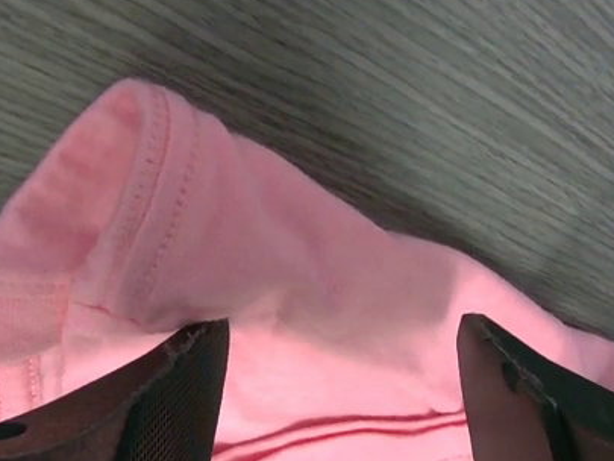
[request] How far apart sideways are the gripper tips and the pink cloth @ 155,223, and in what direction?
[reply] 3.8 centimeters left
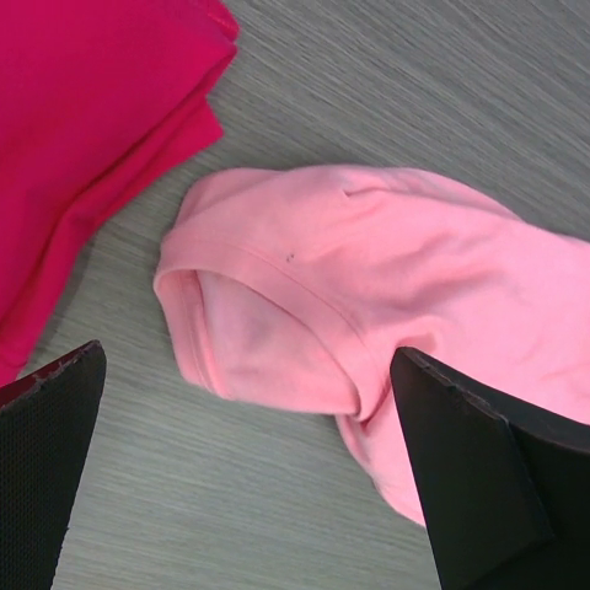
[request] How far apart sideways are the gripper tips and the pink cloth @ 295,277, and in what direction?
[reply] 1.9 centimeters right
